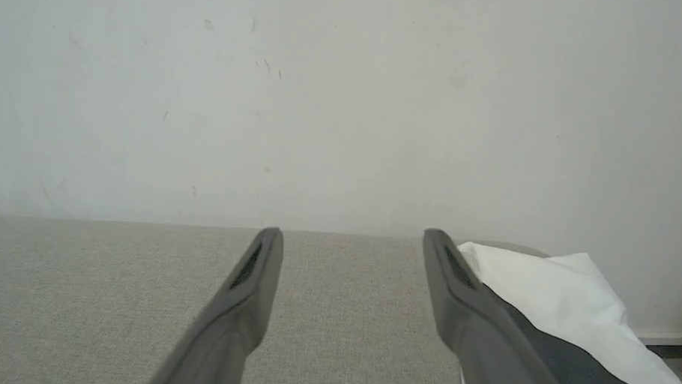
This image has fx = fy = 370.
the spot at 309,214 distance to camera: 65.6 cm
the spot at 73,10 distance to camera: 51.7 cm
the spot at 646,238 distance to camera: 66.3 cm
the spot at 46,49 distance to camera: 54.1 cm
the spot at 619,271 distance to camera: 69.5 cm
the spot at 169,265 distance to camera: 41.0 cm
